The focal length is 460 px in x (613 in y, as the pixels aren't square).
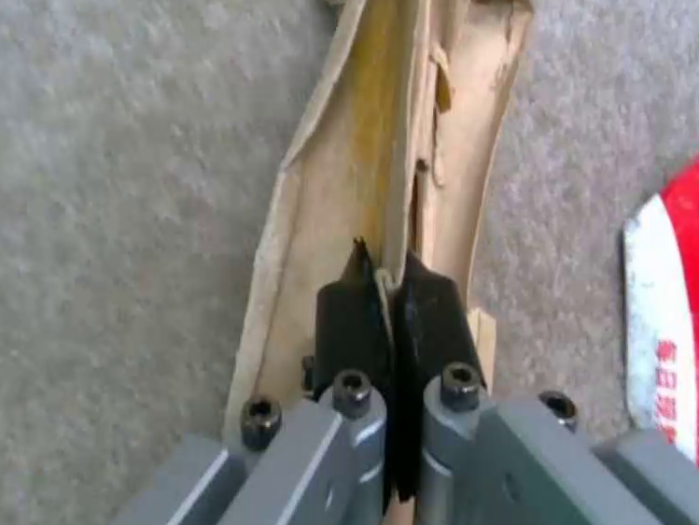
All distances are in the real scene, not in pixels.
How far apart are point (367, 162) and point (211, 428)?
77 mm

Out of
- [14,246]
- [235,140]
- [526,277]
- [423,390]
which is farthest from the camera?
[526,277]

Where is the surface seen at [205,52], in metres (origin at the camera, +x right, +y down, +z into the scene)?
(-0.051, -0.055, 0.159)

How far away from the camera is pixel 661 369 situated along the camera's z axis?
181mm

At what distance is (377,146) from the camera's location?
145mm

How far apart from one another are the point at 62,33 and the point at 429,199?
0.413ft

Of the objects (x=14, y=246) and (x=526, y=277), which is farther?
(x=526, y=277)

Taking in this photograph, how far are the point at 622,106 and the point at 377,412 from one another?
20.1cm

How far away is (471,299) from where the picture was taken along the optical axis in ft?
0.572

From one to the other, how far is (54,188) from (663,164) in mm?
258

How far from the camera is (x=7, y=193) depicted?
0.127 meters

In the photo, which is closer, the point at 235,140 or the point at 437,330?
the point at 437,330

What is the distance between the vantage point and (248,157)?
15.6 centimetres

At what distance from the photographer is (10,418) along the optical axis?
116mm

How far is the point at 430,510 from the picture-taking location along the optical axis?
0.314ft

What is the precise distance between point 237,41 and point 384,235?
8.0 centimetres

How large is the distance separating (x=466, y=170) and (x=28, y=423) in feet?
0.490

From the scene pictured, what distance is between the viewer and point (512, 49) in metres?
0.178

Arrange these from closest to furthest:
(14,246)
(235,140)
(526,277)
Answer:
(14,246) < (235,140) < (526,277)

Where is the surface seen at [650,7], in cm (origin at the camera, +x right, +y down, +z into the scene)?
(15.9, -10.1, 24.8)

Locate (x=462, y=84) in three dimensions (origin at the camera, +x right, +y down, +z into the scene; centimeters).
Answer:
(4.1, -4.9, 17.0)

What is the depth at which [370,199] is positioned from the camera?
0.472 ft

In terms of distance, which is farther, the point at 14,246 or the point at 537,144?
the point at 537,144
